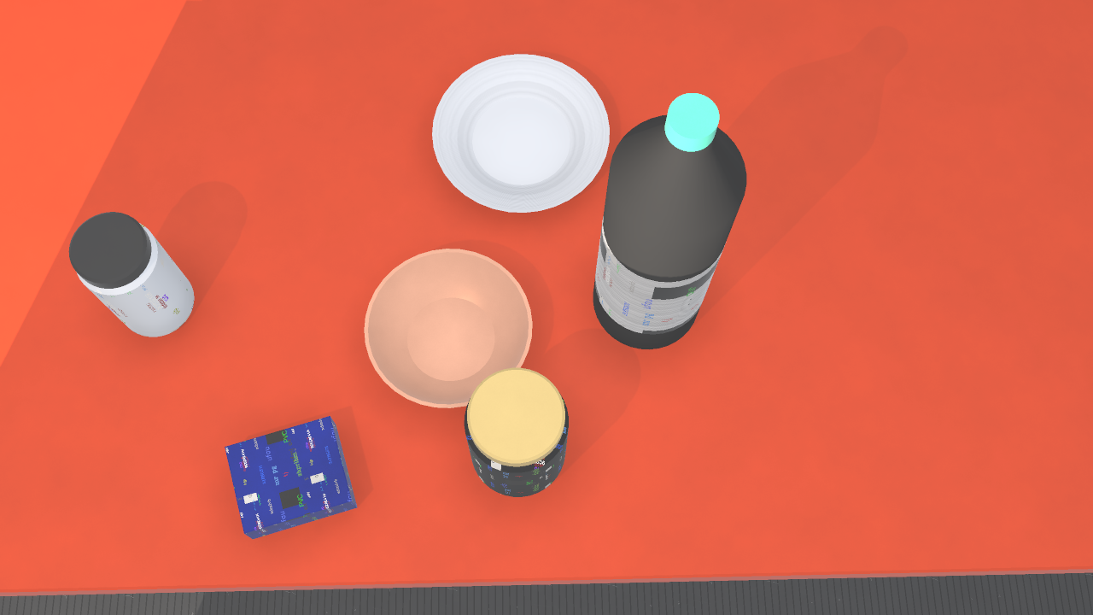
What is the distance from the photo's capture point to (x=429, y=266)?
95.6cm

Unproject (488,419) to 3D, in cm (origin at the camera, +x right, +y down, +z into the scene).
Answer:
(-4.1, 7.8, 81.8)

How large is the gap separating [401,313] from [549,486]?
0.184m

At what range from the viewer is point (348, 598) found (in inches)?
65.29

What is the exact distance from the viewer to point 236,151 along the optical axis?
1.017 m

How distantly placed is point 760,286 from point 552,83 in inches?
9.93

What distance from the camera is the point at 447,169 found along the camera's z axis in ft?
3.251

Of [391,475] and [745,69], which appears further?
[745,69]

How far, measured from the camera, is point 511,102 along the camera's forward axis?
3.382 ft

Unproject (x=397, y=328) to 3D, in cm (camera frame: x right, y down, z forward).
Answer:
(-12.0, 1.7, 95.5)

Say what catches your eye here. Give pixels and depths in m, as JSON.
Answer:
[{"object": "plate", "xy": [521, 133], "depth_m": 1.021}, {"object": "bowl", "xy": [447, 325], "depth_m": 0.962}]

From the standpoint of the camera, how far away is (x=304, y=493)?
889 mm

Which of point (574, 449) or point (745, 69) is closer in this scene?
point (574, 449)

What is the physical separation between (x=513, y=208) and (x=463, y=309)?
9.4 centimetres

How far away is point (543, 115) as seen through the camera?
1027 mm

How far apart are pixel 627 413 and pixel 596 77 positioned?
0.306 m

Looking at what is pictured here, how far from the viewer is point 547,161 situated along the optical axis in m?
1.012

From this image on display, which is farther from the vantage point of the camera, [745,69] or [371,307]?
[745,69]
